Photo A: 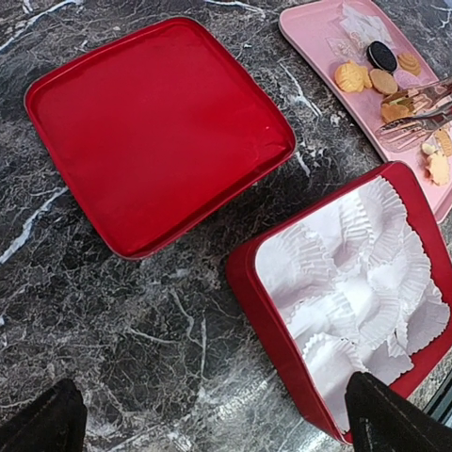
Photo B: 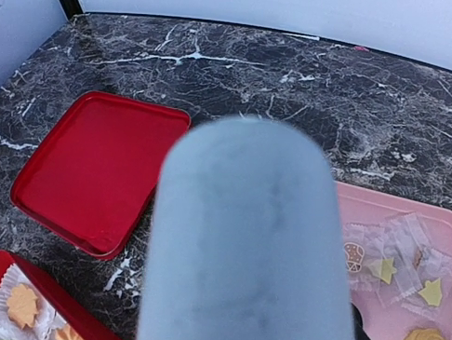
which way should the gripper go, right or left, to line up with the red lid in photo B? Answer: Left
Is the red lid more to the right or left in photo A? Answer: Left
